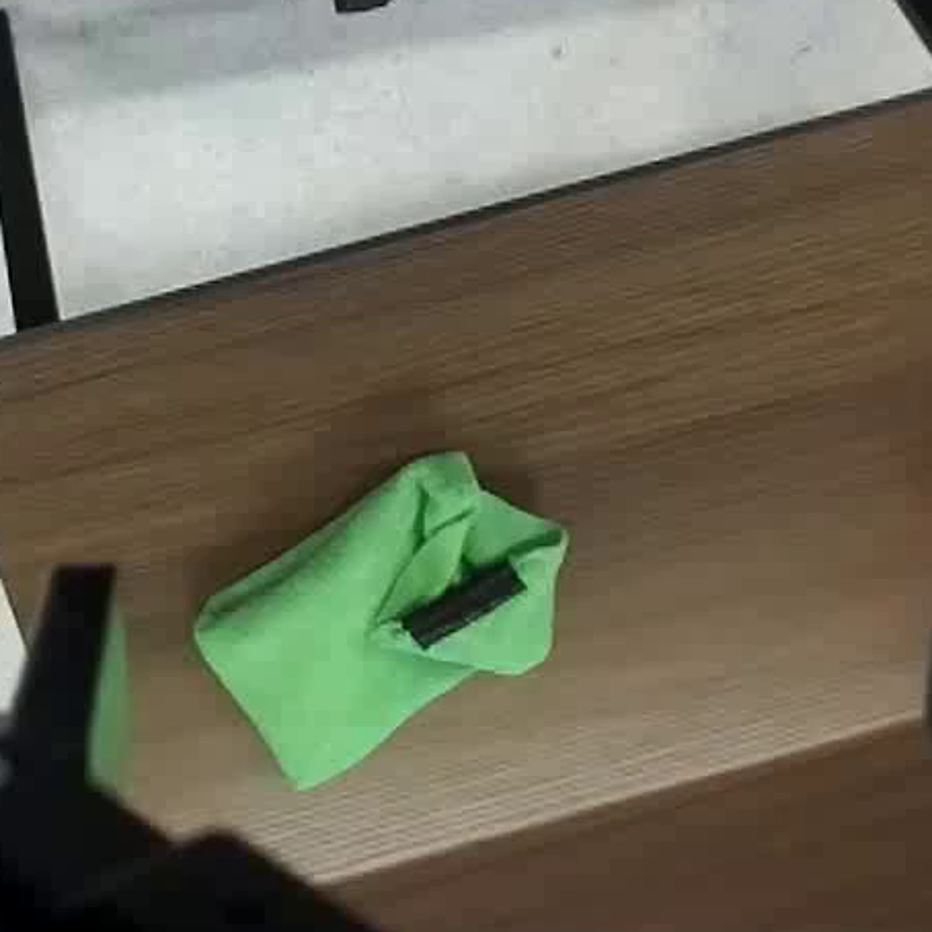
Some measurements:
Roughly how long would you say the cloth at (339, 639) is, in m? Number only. 0.153
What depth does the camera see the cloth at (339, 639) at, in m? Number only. 0.644
